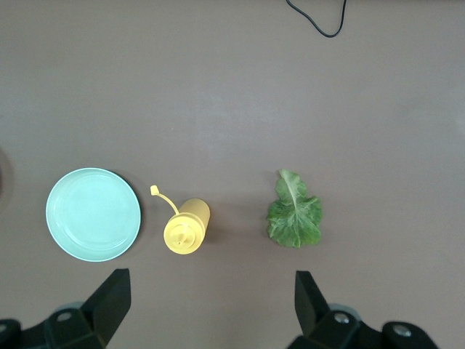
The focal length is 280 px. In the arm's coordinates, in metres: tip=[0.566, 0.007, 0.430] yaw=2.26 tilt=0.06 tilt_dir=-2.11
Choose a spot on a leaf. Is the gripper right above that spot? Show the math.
Leaf: at (294, 216)
Going straight down, the gripper lands at: (231, 192)
Error right in the image: about 0.131 m
Error up in the image: about -0.051 m
Image right, in the arm's axes = (cos(yaw), sin(yaw)) = (cos(2.26), sin(2.26)) = (-0.636, 0.772)
Image up, in the arm's axes = (-sin(yaw), cos(yaw)) = (-0.772, -0.636)
Move = error right * image right + error up * image up = 0.131 * (-0.636, 0.772) + (-0.051) * (-0.772, -0.636) = (-0.044, 0.134) m
Target = tip + move = (0.566, 0.007) + (-0.044, 0.134) = (0.522, 0.141) m
Distance to move = sqrt((-0.044)^2 + 0.134^2) = 0.141 m
Lined up (within 0.02 m)? 0.141 >= 0.02, so no
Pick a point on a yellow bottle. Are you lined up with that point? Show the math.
Yellow bottle: at (186, 228)
Going straight down, the gripper lands at: (231, 192)
Error right in the image: about -0.066 m
Error up in the image: about -0.036 m
Image right, in the arm's axes = (cos(yaw), sin(yaw)) = (cos(2.26), sin(2.26)) = (-0.636, 0.772)
Image up, in the arm's axes = (-sin(yaw), cos(yaw)) = (-0.772, -0.636)
Move = error right * image right + error up * image up = -0.066 * (-0.636, 0.772) + (-0.036) * (-0.772, -0.636) = (0.070, -0.028) m
Target = tip + move = (0.566, 0.007) + (0.070, -0.028) = (0.636, -0.021) m
Distance to move = sqrt(0.070^2 + (-0.028)^2) = 0.075 m
Lined up (within 0.02 m)? 0.075 >= 0.02, so no
